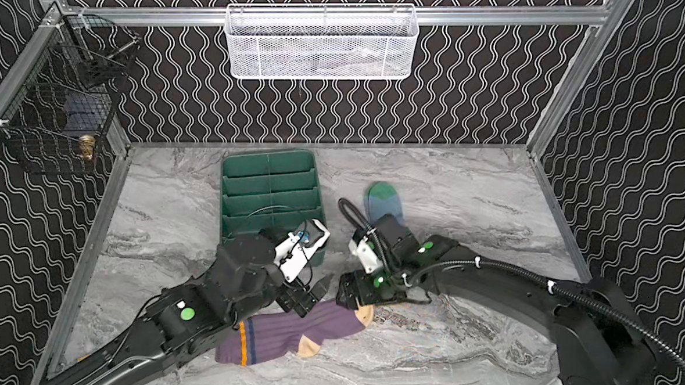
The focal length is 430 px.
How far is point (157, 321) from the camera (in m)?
0.51
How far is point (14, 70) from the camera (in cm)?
80.4
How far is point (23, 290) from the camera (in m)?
0.85
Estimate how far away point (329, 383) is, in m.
0.84
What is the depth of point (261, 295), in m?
0.59
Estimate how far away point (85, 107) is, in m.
0.92
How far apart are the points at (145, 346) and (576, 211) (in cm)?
105.1
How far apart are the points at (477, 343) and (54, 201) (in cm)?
95.4
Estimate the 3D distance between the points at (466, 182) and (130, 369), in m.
0.94
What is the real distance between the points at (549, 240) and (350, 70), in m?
0.62
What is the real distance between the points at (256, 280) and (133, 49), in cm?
65.3
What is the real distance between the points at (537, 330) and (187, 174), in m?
0.91
